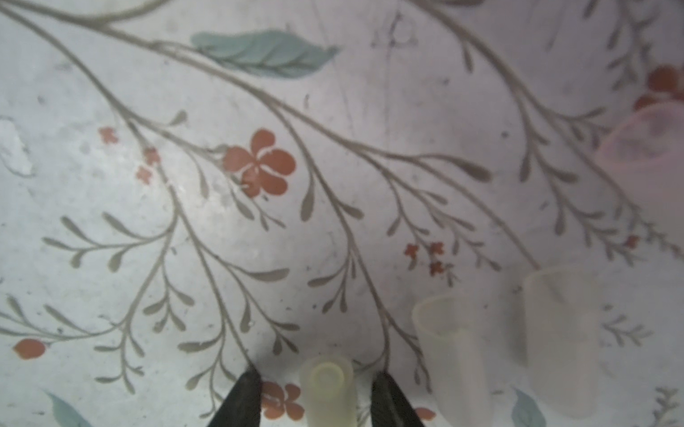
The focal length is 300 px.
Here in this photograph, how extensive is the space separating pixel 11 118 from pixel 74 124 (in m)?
0.01

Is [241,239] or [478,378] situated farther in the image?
[478,378]

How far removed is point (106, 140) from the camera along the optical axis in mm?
63

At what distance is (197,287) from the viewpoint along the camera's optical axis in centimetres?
7.9

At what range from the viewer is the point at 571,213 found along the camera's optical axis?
0.08 m

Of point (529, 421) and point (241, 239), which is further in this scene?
point (529, 421)

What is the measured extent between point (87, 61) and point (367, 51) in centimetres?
5.7

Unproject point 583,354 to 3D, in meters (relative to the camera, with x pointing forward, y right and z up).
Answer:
(0.094, 0.070, -0.039)

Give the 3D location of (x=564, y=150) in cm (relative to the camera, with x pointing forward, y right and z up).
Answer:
(7.2, 4.9, 1.3)

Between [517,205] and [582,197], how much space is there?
1.5 cm

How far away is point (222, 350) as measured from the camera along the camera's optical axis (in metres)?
0.09

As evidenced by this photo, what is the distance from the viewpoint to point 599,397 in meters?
0.10

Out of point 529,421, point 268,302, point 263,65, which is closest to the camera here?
point 263,65

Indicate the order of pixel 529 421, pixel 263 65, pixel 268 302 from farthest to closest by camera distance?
pixel 529 421
pixel 268 302
pixel 263 65

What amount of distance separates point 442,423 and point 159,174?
0.12m

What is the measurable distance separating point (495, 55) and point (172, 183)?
0.07 m

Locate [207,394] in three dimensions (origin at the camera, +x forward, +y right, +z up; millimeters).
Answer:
(94, -45, -56)

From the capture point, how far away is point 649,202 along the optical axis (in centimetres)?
7.8

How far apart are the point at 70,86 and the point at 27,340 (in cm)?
7.5

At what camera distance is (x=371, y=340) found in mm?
89

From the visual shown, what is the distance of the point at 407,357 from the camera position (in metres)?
0.09

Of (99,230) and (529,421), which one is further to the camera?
(529,421)

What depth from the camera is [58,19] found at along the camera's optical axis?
55 millimetres
